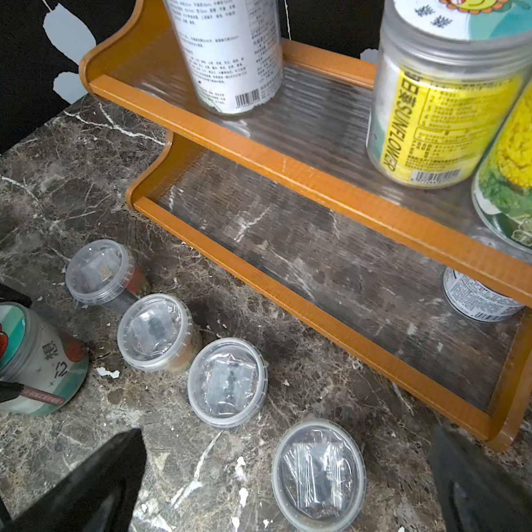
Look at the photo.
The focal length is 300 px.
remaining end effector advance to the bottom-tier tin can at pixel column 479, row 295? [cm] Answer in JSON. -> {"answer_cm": 16.8}
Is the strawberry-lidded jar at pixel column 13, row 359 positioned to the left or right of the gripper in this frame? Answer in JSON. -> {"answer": "left"}
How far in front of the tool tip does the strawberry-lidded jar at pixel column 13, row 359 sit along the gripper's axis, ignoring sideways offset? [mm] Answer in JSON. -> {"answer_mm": 139}
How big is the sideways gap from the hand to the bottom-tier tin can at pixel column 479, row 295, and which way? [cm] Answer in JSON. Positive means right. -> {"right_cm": 17.2}
